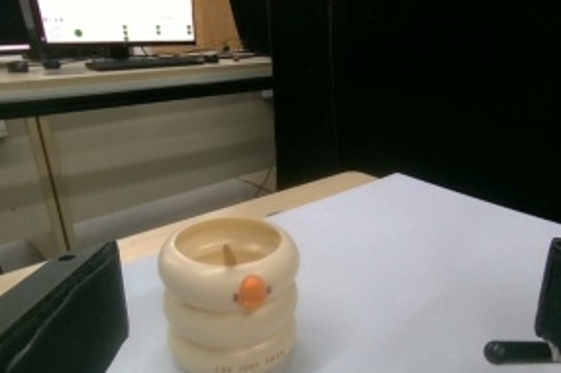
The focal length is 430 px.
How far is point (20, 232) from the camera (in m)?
1.37
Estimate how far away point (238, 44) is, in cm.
215.0
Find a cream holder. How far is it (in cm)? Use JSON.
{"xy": [228, 260], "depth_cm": 27.3}
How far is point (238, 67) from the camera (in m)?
1.71
